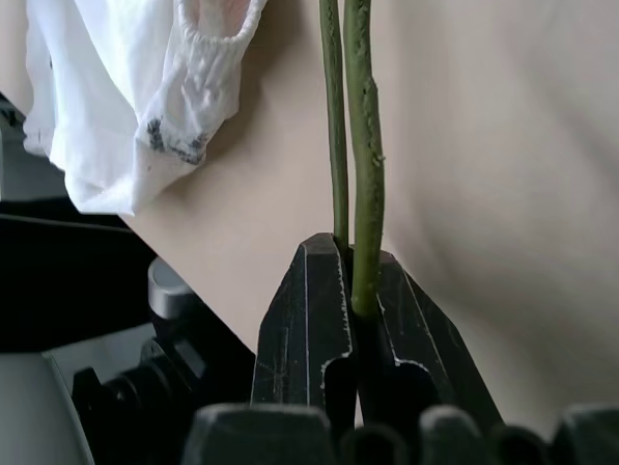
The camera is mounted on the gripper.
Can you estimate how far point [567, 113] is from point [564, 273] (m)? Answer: 0.036m
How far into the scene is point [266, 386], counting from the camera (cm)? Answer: 5.8cm
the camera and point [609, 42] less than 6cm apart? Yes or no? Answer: No
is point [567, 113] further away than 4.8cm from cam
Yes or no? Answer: Yes
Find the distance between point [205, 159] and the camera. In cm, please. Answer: 18.3cm
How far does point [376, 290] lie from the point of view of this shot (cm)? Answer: 6.7cm
